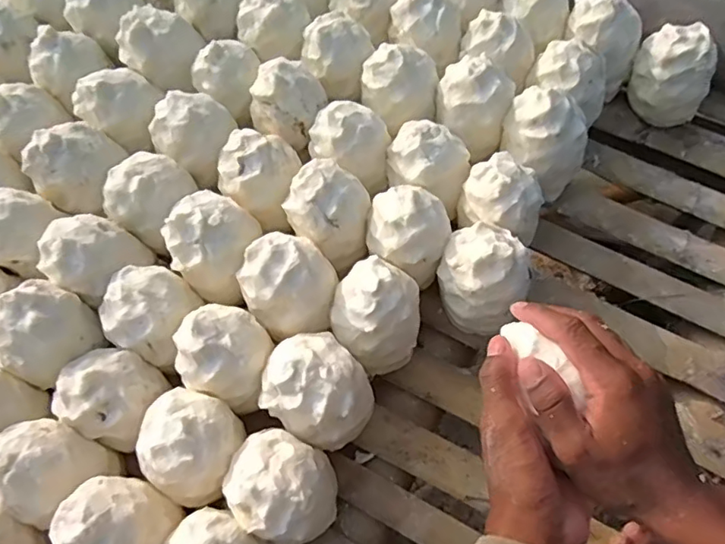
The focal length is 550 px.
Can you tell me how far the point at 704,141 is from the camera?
2.124 ft

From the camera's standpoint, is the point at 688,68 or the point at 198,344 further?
the point at 688,68

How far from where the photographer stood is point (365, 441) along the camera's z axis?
52.9cm

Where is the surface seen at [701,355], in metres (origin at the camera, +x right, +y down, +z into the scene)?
(0.347, 0.086, 0.563)

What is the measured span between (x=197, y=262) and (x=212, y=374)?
10.5 cm

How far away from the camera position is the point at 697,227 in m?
0.63

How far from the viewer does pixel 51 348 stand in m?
0.46

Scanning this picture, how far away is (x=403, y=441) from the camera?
0.53 metres

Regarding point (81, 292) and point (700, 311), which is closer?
point (81, 292)

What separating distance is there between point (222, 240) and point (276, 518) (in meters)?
0.24

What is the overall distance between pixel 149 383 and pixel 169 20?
14.86 inches

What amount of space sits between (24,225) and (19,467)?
0.22 metres

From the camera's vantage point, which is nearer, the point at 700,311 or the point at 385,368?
the point at 385,368

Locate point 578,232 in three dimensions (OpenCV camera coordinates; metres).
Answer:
(0.243, -0.044, 0.617)

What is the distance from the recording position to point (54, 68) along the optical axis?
22.50 inches

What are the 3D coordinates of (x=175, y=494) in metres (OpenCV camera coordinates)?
(-0.155, 0.184, 0.456)

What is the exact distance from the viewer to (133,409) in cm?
46.4

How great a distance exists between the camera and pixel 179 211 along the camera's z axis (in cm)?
49.2

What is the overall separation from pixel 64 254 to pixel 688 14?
0.71 metres

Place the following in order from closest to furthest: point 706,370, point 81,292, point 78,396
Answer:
point 78,396 < point 81,292 < point 706,370

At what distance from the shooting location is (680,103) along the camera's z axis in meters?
0.60

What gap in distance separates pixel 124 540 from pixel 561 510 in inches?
12.03

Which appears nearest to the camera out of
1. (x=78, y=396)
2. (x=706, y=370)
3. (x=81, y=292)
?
(x=78, y=396)
